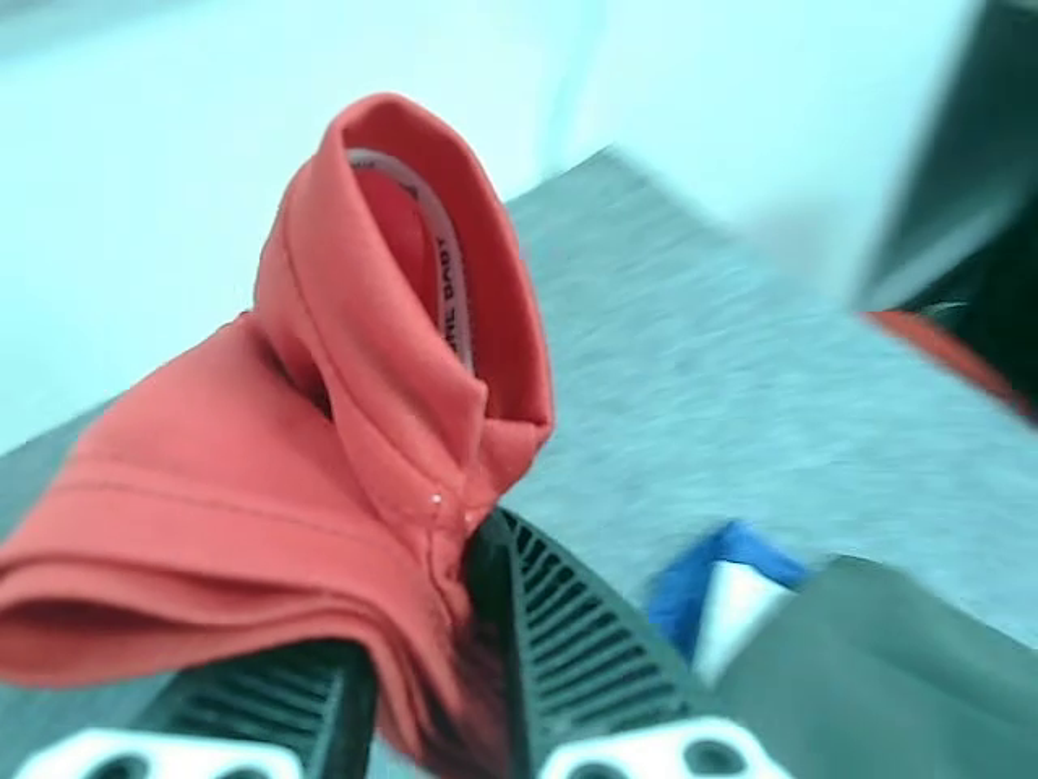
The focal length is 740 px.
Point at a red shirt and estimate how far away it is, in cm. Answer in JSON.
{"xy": [310, 471], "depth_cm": 9.8}
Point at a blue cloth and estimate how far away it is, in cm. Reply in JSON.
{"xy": [738, 546], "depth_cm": 37.0}
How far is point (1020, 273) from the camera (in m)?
1.06
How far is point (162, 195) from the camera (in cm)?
42.8
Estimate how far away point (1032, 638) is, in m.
0.35
